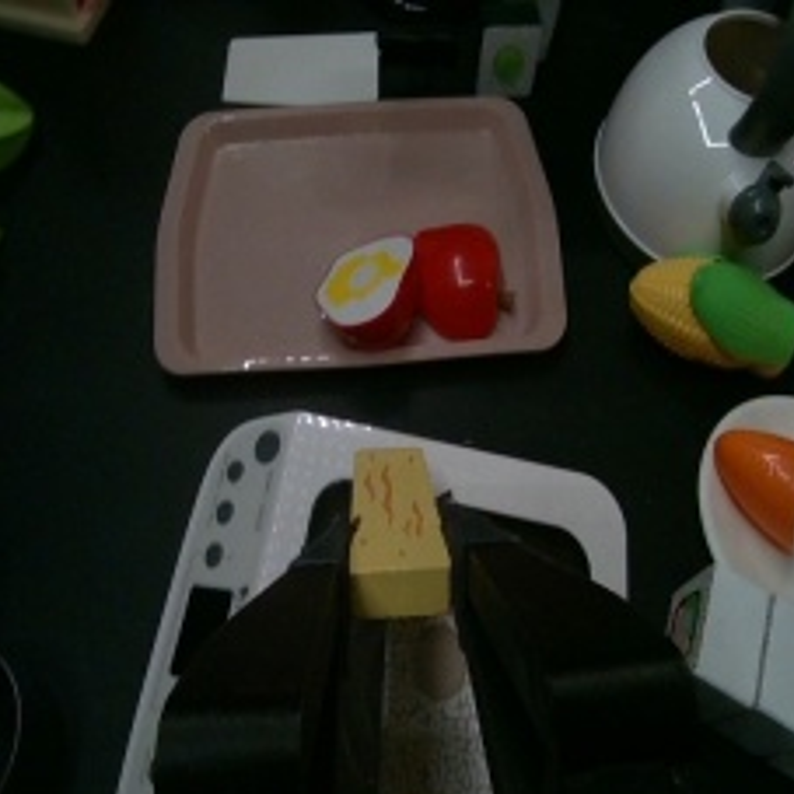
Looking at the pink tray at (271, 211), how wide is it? 5.8 in
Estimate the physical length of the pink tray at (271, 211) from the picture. 8.9 in
